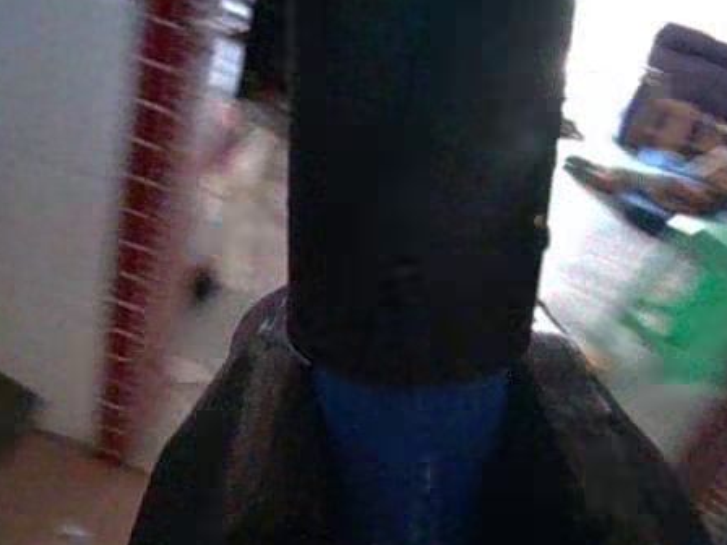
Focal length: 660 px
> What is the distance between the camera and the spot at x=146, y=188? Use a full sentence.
From where the picture was taken, the spot at x=146, y=188 is about 82.8cm away.
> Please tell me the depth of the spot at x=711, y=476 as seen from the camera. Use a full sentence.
The spot at x=711, y=476 has a depth from the camera of 99.9cm.
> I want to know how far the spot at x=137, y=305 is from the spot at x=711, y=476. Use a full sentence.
The Euclidean distance from the spot at x=137, y=305 to the spot at x=711, y=476 measures 88.1cm.
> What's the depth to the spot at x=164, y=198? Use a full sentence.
The spot at x=164, y=198 sits 83.1cm from the camera.
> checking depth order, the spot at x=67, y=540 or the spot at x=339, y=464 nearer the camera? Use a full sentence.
In the comparison between the spot at x=67, y=540 and the spot at x=339, y=464, the closer to the camera is the spot at x=339, y=464.
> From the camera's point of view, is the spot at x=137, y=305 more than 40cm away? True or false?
true
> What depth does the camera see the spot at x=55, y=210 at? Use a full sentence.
The picture puts the spot at x=55, y=210 at a depth of 86.5cm.
